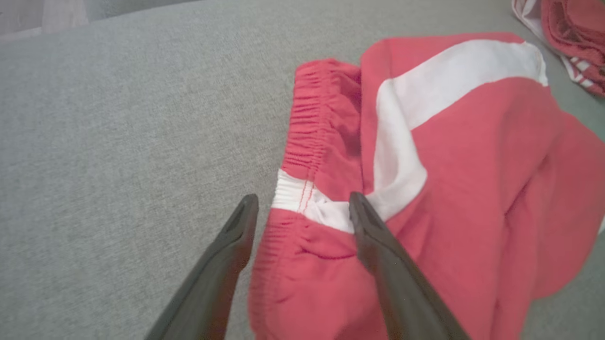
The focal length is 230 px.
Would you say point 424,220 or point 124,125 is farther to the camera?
point 124,125

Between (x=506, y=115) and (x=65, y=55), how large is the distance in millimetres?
311

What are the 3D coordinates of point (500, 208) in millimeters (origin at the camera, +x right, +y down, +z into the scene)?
(85, 13, 96)

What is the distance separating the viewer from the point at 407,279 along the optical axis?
0.209ft

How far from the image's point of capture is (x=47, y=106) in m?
0.148

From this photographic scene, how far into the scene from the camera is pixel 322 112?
4.48 inches

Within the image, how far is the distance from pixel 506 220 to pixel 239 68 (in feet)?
0.634

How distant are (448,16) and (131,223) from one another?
34.9 cm

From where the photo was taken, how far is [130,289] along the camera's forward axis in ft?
0.348

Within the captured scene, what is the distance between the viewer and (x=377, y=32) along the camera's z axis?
0.216m

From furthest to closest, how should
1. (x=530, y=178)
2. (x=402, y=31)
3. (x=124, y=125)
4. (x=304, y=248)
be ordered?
(x=402, y=31) > (x=124, y=125) > (x=530, y=178) > (x=304, y=248)

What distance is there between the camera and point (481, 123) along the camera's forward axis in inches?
4.53

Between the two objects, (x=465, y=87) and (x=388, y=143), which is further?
(x=465, y=87)

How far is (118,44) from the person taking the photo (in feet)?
0.605

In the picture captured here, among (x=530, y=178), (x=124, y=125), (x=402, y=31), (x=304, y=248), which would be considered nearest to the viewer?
(x=304, y=248)

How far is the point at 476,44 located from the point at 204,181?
0.190m

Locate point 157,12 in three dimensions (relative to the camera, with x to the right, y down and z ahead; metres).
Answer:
(-0.141, -0.163, 0.216)

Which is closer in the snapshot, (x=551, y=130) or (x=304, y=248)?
(x=304, y=248)

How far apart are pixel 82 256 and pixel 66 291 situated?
0.055 ft

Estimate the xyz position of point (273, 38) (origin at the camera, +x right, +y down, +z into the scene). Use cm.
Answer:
(-2.5, -12.4, 19.9)

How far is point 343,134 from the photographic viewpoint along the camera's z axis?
11.6cm

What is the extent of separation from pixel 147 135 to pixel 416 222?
15.8cm

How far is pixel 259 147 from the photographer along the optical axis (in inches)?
5.70
